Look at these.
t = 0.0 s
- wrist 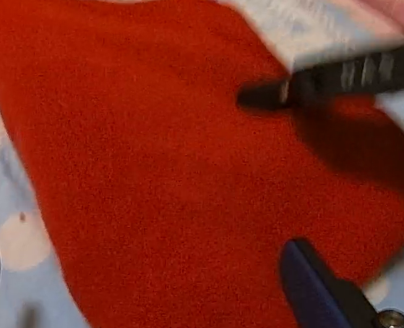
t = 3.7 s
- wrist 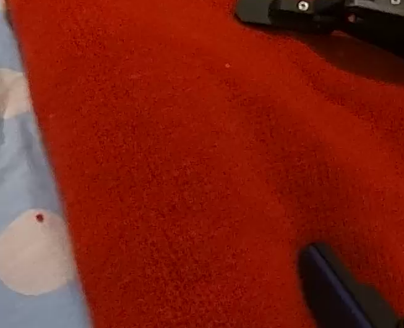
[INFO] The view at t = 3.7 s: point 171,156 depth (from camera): 4.1 inches
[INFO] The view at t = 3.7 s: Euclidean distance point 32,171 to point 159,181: 2.2 inches
